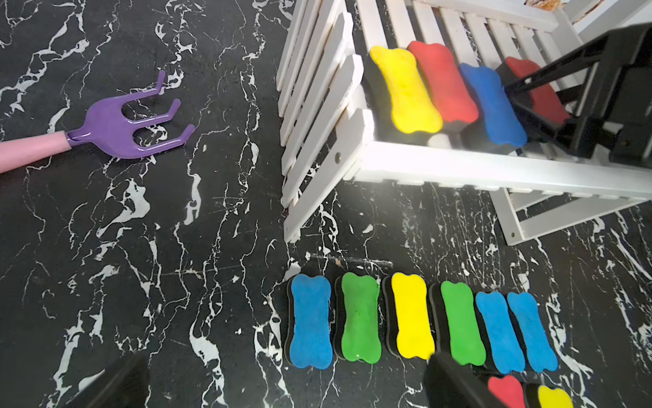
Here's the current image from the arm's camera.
Please estimate how far the point at <95, 116> lies from the separate red eraser at <537, 90>. Measure in centimeters. A rough figure will do. Just the number. 38
From where this photo was taken, how far away is the point at <418, 179> (centimeters)? A rough figure will do. Just the number. 19
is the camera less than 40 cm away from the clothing No clothing visible.
Point to a pink handle. <58, 145>
